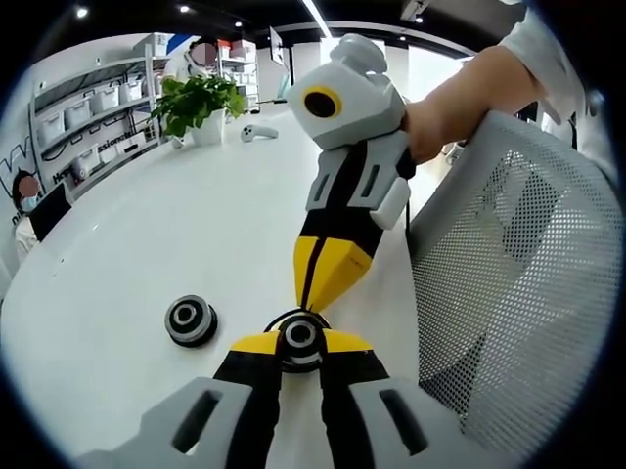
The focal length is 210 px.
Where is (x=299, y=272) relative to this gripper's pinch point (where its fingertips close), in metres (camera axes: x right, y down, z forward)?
(-0.010, -0.037, 0.016)

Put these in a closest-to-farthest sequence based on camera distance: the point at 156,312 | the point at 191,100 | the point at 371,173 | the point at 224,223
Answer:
the point at 371,173, the point at 156,312, the point at 224,223, the point at 191,100

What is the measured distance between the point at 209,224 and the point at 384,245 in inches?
8.64

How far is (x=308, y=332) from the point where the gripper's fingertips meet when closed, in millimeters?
11

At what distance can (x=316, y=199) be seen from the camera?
154 millimetres

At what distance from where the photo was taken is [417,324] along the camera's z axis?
143 millimetres

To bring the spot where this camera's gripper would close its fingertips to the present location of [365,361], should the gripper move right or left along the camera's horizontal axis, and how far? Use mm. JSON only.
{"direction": "right", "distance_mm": 19}

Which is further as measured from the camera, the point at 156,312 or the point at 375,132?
the point at 156,312

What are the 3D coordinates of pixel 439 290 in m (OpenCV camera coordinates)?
(0.121, 0.049, 0.163)

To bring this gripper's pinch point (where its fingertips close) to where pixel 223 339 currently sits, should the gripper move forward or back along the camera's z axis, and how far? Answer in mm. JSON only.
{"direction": "forward", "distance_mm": 20}

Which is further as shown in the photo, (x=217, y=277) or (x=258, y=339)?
(x=217, y=277)

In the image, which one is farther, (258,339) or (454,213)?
(454,213)

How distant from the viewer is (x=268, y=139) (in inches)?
24.21

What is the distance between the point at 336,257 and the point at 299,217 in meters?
0.151

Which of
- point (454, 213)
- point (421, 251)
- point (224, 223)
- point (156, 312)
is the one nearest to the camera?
point (156, 312)

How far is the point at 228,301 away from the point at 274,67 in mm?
5356

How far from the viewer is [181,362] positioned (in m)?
0.116

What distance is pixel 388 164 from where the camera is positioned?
0.117 metres

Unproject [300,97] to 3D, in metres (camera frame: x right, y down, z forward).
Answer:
(-0.007, -0.097, 0.118)

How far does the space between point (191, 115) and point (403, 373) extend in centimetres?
81.9

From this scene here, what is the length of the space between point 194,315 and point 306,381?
9.4 cm

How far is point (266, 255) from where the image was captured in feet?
0.678

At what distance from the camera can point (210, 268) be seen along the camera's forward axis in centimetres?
19.3

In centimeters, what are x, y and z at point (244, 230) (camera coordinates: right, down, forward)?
(-7.9, -1.0, 23.9)

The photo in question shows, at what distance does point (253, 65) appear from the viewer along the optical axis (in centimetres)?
307.5

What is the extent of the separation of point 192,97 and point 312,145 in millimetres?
458

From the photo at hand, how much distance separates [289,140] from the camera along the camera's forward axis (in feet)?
1.915
